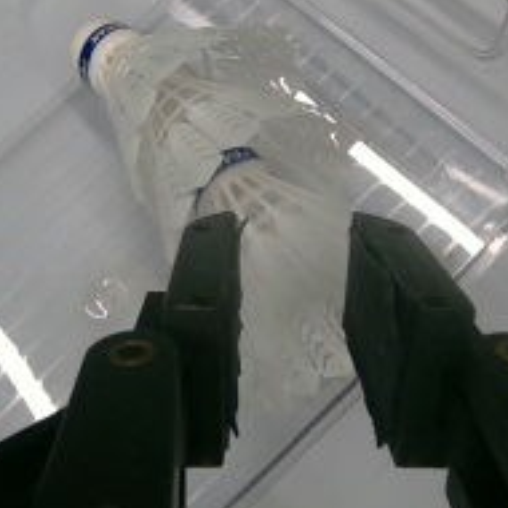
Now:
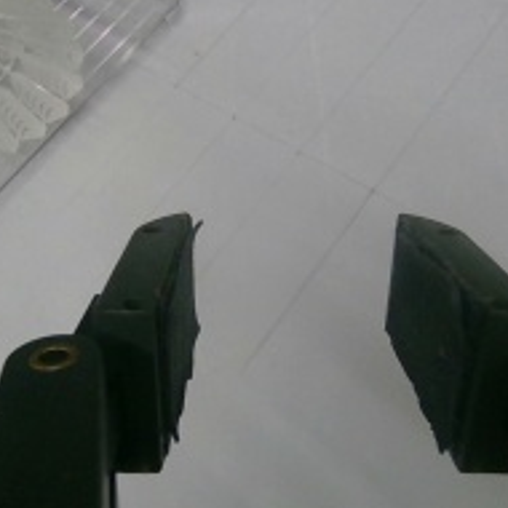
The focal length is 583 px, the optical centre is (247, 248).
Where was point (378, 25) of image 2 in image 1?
out of view
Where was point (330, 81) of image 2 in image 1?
out of view
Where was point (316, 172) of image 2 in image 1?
out of view
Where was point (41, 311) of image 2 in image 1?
out of view
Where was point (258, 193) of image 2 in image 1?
out of view
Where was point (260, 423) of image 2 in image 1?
out of view
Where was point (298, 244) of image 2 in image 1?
out of view
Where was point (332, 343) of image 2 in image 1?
out of view
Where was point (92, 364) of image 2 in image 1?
on the gripper
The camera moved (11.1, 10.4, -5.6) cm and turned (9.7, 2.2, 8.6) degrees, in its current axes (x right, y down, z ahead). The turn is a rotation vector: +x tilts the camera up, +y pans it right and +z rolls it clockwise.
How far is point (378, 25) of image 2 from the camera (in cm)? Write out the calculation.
Match in image 1: out of view, so can't triangulate
Estimated depth: about 22.6 cm
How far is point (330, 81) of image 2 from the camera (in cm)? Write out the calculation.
Match in image 1: out of view, so can't triangulate
Estimated depth: about 21.9 cm
